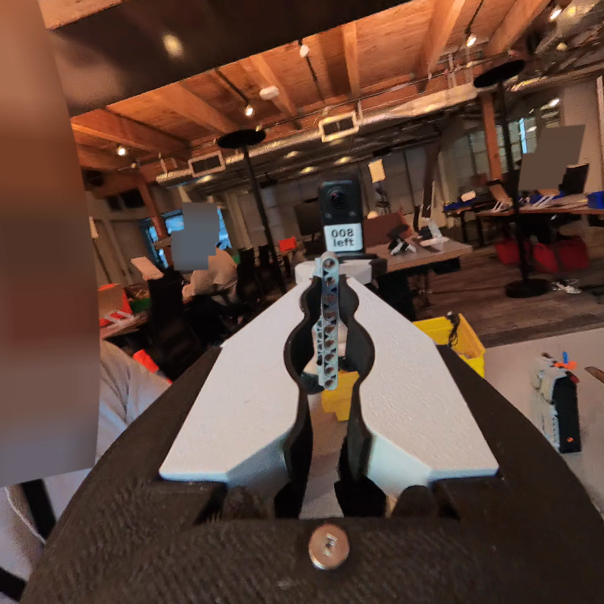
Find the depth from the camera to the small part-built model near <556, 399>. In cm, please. about 39.6 centimeters
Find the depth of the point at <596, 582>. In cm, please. about 4.5 centimeters
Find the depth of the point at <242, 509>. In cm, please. about 5.8 centimeters
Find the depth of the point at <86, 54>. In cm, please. about 291.3 centimeters
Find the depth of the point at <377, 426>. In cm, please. about 7.1 centimeters
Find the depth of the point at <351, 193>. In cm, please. about 34.6 centimeters
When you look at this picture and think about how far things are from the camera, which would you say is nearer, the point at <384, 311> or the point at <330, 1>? the point at <384, 311>
